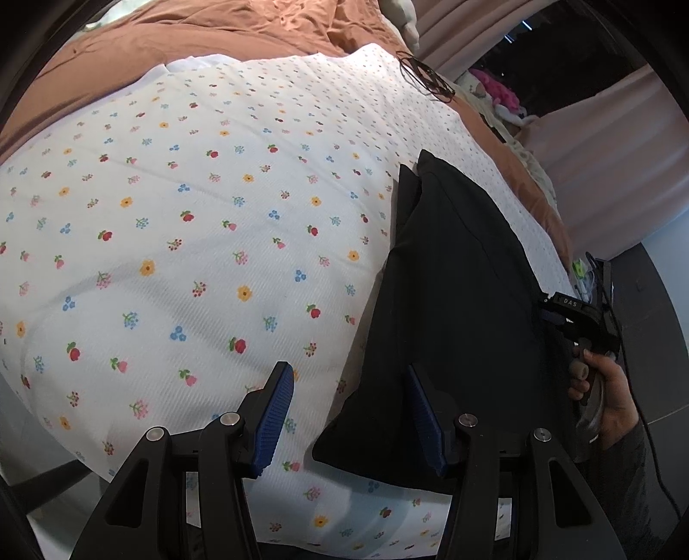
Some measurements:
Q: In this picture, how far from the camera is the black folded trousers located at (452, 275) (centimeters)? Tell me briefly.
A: Measured from the camera, the black folded trousers located at (452, 275) is 19.7cm away.
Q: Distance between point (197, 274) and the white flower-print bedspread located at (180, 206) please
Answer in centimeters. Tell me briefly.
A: Going straight from point (197, 274) to the white flower-print bedspread located at (180, 206) covers 4.1cm.
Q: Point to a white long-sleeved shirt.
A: I don't see a white long-sleeved shirt.
